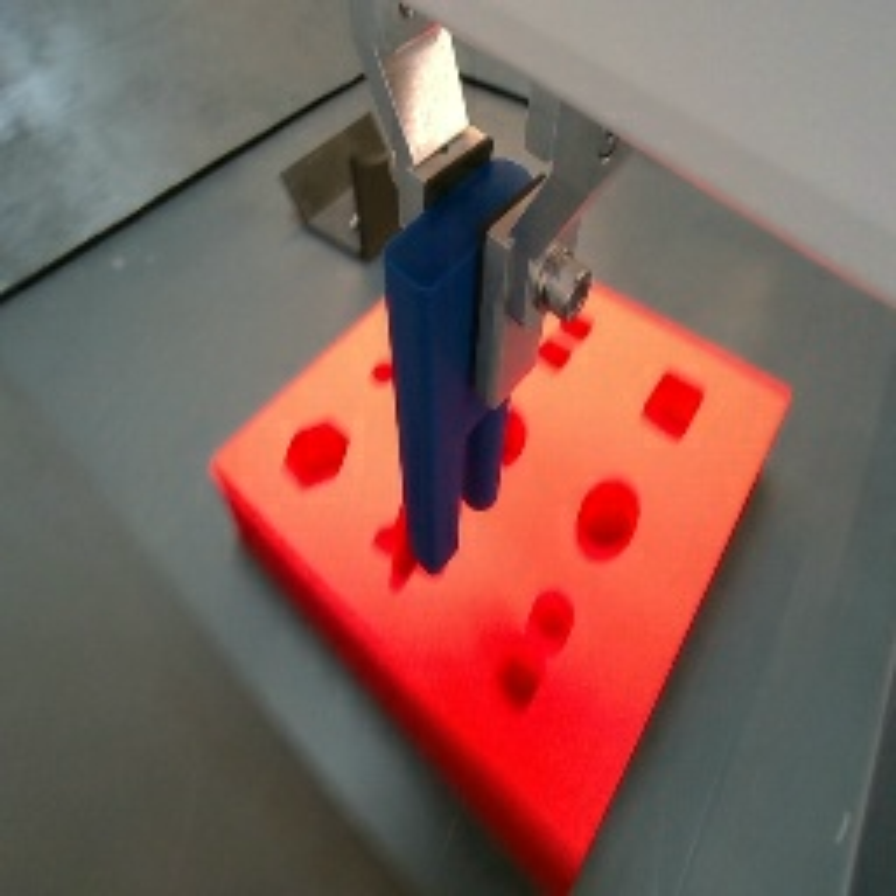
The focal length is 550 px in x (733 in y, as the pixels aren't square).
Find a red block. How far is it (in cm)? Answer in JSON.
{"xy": [530, 670], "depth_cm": 23.0}
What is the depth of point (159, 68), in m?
0.551
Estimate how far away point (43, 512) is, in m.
0.301
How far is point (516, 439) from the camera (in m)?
0.313
